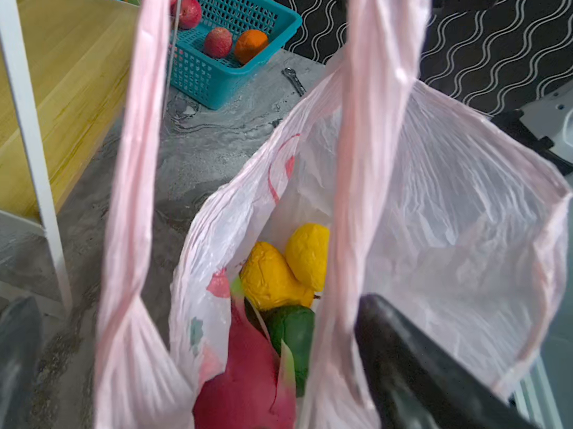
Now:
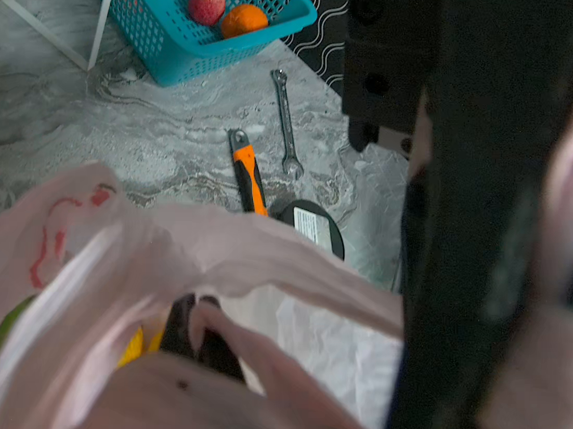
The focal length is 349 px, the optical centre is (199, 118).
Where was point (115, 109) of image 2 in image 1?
[192, 136]
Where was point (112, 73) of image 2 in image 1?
[178, 114]
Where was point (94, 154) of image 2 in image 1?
[194, 169]
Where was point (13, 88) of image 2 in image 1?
hidden
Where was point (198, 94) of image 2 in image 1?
[240, 106]
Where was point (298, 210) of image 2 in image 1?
hidden
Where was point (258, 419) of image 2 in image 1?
moved
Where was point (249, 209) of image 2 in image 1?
hidden
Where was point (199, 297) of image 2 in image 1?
moved
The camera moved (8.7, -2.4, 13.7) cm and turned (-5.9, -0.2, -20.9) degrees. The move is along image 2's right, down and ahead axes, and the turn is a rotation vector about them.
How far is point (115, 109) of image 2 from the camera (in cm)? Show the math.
Same point in image 1: (192, 136)
Lens distortion: small
With the camera's turn undone = (192, 136) rotated by (5.9, 0.2, 20.9) degrees = (194, 97)
Shift in x = 194 − 115 = 79 px
Pixels from centre = 194 − 199 = -5 px
Depth = (focal length × move right − pixels from centre × move ahead) ÷ shift = (349 × 8.7 − (-5) × 13.7) ÷ 79 = (3036.3 − (-68.5)) ÷ 79 = 3104.8 ÷ 79 = 39.3 cm
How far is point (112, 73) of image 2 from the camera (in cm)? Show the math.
Same point in image 1: (178, 114)
Lens distortion: small
With the camera's turn undone = (178, 114) rotated by (5.9, 0.2, 20.9) degrees = (188, 72)
Shift in x = 188 − 112 = 76 px
Pixels from centre = 188 − 199 = -11 px
Depth = (focal length × move right − pixels from centre × move ahead) ÷ shift = (349 × 8.7 − (-11) × 13.7) ÷ 76 = (3036.3 − (-150.7)) ÷ 76 = 3187 ÷ 76 = 41.9 cm
